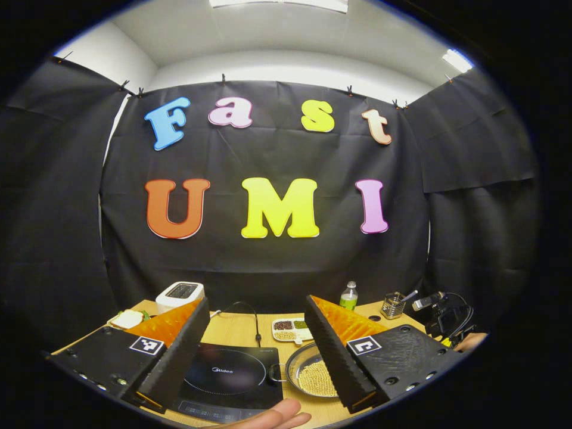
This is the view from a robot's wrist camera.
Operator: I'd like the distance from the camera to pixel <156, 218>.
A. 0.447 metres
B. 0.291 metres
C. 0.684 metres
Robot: C
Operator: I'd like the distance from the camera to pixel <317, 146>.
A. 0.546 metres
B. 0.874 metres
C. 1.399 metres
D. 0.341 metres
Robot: B
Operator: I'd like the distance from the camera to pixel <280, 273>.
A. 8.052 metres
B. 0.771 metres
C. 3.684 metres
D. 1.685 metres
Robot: B
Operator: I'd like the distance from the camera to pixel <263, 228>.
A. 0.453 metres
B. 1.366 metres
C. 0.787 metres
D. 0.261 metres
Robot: C
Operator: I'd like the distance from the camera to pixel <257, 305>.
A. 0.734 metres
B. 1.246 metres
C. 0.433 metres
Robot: A
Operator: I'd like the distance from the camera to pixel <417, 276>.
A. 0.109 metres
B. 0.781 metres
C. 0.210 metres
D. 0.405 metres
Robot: B
